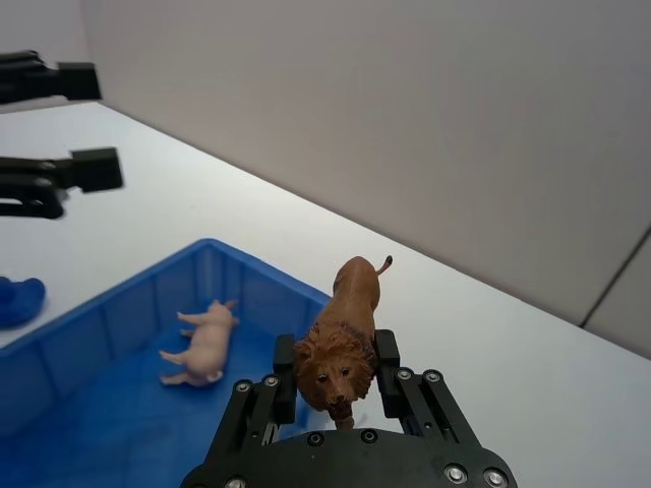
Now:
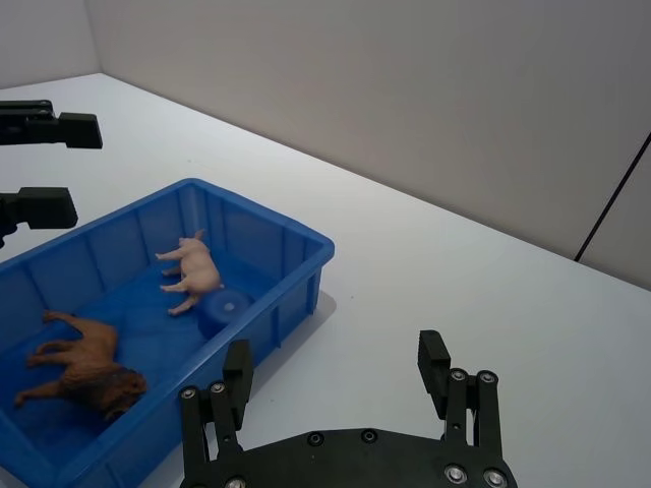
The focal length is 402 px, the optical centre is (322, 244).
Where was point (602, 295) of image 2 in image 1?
[612, 367]
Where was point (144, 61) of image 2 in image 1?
[145, 96]
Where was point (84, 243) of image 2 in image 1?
[100, 314]
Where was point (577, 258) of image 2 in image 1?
[582, 325]
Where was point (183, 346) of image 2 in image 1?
[201, 427]
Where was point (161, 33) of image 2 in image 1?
[166, 70]
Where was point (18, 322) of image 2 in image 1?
[23, 404]
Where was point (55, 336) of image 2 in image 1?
[61, 415]
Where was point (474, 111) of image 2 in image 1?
[488, 178]
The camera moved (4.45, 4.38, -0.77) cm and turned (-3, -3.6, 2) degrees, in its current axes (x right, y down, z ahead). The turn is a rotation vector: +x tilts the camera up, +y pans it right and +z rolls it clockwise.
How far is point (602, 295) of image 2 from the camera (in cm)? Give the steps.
Match in image 1: (612, 367)
Lens distortion: small
With the camera's turn undone = (612, 367) rotated by (3, 3.6, -2) degrees = (652, 339)
Shift in x = 652 - 602 = 50 px
Pixels from centre = 652 - 322 = 330 px
Depth = (focal length × move right - pixels from centre × move ahead) / shift = (402 × 4.45 - 330 × (-0.77)) / 50 = (1788.9 - (-254.1)) / 50 = 2043 / 50 = 40.9 cm
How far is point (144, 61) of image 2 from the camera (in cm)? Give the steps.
Match in image 1: (145, 96)
Lens distortion: small
With the camera's turn undone = (145, 96) rotated by (3, 3.6, -2) degrees = (166, 82)
Shift in x = 166 - 144 = 22 px
Pixels from centre = 166 - 322 = -156 px
Depth = (focal length × move right - pixels from centre × move ahead) / shift = (402 × 4.45 - (-156) × (-0.77)) / 22 = (1788.9 - 120.12) / 22 = 1668.78 / 22 = 75.9 cm
